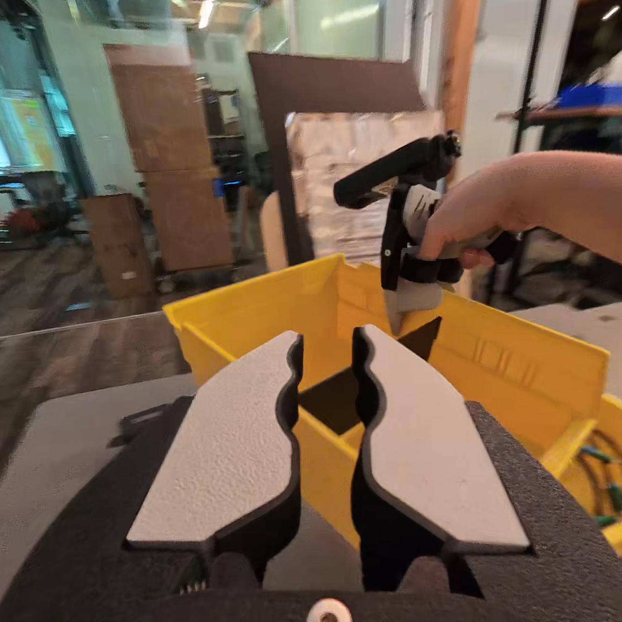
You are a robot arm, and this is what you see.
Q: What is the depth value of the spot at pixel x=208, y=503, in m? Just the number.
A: 0.066
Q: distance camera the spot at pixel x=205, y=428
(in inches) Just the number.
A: 3.3
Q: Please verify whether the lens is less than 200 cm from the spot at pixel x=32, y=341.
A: no
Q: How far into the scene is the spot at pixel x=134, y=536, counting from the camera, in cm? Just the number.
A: 6.1
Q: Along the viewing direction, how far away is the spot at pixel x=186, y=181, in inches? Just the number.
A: 118.9
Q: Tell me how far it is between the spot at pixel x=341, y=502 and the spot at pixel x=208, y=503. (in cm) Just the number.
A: 17.4
